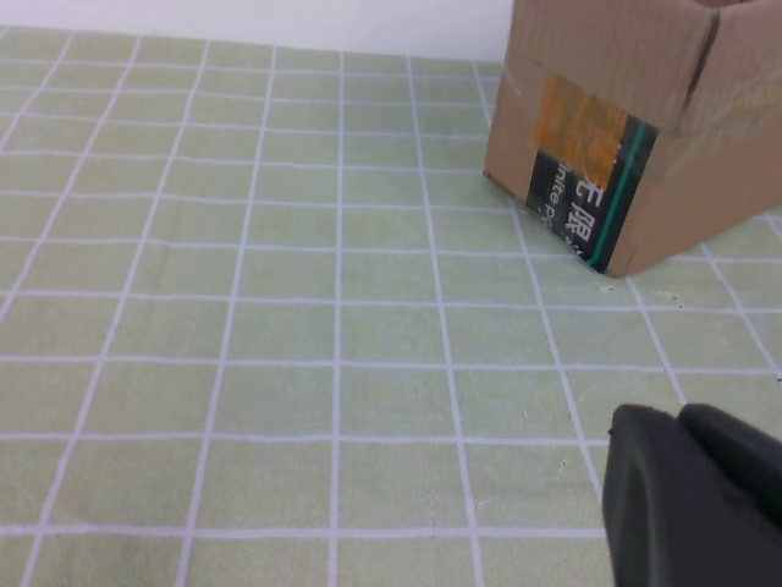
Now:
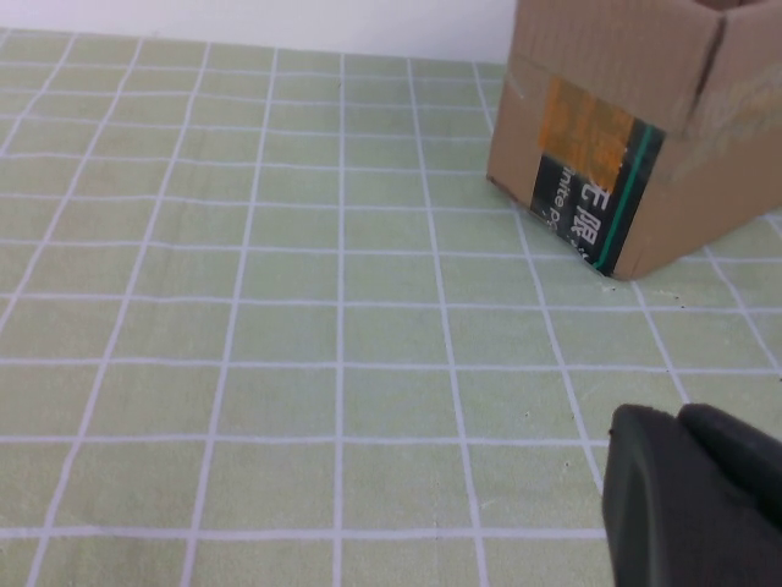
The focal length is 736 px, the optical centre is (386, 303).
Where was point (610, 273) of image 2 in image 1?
[603, 270]
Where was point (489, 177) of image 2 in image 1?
[486, 174]
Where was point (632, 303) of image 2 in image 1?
[630, 303]
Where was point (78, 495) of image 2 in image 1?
[74, 493]
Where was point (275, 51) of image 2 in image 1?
[274, 49]
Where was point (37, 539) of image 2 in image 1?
[32, 537]
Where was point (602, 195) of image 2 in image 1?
[597, 191]
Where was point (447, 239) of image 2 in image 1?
[445, 237]
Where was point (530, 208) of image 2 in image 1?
[526, 204]
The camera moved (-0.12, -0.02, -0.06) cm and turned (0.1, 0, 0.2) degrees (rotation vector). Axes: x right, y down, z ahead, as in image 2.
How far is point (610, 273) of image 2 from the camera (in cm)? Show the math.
In image 1: (603, 270)
Lens distortion: small
Without the rotation = (603, 270) rotated by (-0.1, 0, -0.2) degrees = (603, 271)
Disparity in x = 603 - 610 = -7 px, too small to triangulate
Estimated depth ~ 39.6 cm
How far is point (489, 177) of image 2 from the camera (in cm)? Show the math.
In image 1: (486, 174)
Lens distortion: small
Without the rotation = (486, 174) rotated by (-0.1, 0, -0.2) degrees = (486, 175)
Disparity in x = 486 - 489 = -3 px, too small to triangulate
Estimated depth ~ 46.1 cm
